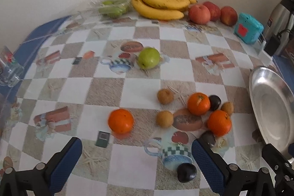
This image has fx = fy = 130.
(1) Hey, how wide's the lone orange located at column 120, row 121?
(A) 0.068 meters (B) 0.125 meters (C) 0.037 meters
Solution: C
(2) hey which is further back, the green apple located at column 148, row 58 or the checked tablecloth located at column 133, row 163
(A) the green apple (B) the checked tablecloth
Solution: A
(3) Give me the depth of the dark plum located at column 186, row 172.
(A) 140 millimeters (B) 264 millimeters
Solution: A
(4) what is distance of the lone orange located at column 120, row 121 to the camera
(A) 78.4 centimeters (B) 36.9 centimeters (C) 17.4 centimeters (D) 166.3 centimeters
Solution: C
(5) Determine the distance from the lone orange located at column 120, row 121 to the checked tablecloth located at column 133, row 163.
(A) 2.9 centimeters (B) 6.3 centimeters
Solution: B
